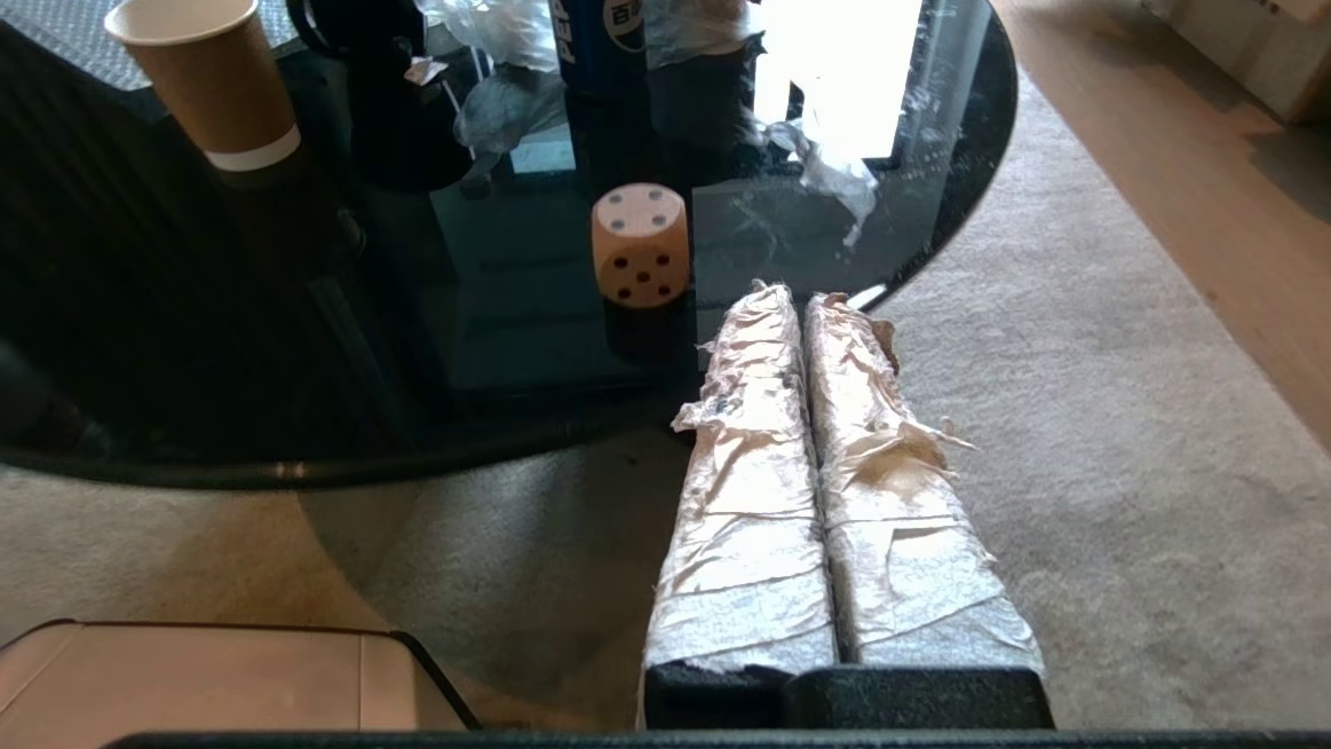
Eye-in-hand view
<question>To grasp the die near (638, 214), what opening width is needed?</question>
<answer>2 in</answer>
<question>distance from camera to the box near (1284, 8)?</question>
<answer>51 in</answer>
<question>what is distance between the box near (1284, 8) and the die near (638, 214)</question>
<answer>58 in</answer>
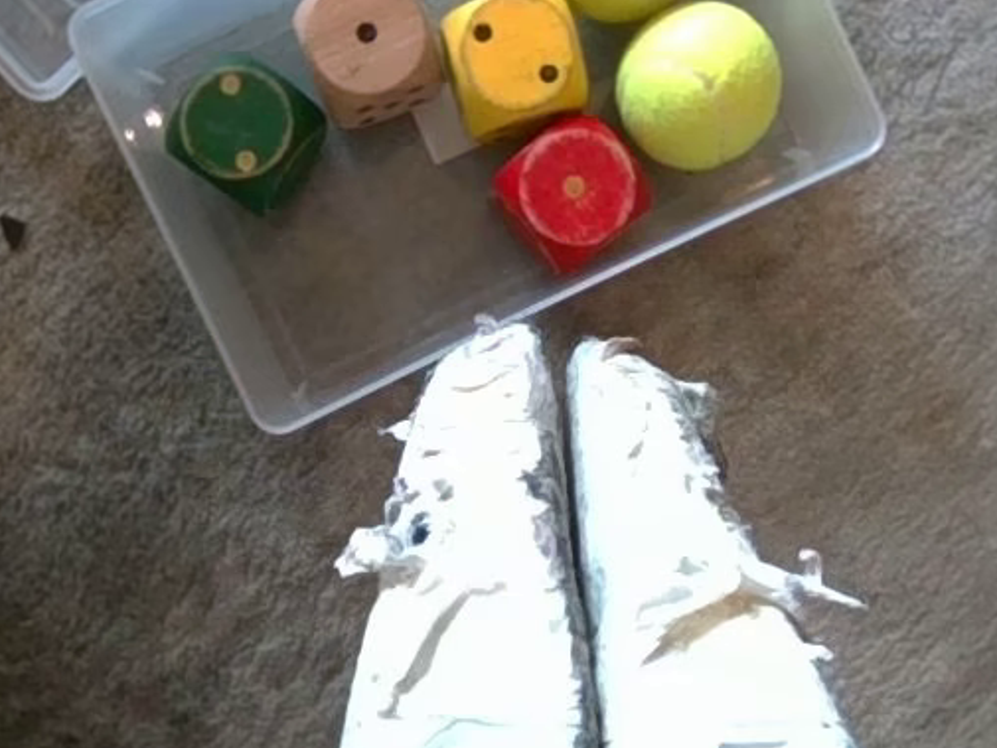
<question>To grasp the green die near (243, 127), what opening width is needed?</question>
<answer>2 in</answer>
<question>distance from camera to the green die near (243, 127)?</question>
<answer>20 in</answer>
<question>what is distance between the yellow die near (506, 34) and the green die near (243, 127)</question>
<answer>4 in</answer>
